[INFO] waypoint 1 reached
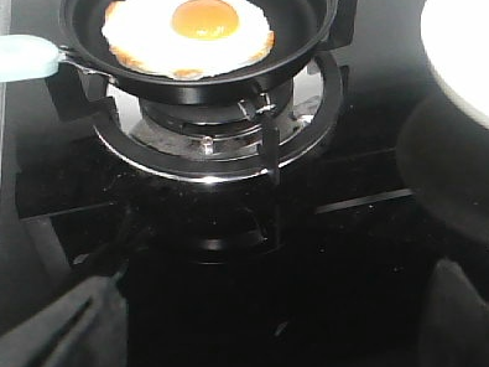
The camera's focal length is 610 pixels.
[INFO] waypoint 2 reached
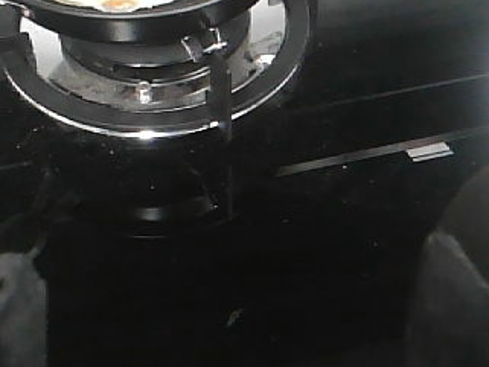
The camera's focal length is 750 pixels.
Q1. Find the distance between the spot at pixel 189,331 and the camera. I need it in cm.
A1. Its depth is about 31.7 centimetres.

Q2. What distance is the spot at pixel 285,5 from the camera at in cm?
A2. I'd estimate 43.5 centimetres.

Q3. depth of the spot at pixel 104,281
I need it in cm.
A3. Depth: 33.1 centimetres.

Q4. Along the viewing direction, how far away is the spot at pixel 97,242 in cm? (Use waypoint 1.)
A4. I'd estimate 35.9 centimetres.

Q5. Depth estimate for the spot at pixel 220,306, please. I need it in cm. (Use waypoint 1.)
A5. Approximately 32.6 centimetres.

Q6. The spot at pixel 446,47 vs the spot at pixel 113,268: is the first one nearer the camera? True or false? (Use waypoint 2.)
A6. false

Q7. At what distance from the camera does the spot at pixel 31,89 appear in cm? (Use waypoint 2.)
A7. I'd say 39.0 centimetres.

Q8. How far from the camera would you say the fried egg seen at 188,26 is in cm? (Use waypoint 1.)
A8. It's about 37.1 centimetres away.

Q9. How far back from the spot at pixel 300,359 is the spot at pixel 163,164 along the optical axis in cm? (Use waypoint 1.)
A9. The gap is 8.2 centimetres.

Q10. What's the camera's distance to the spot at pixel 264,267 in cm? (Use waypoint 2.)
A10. Its depth is about 33.5 centimetres.

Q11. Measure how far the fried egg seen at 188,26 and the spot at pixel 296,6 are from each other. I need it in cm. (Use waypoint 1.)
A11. My estimate is 7.4 centimetres.

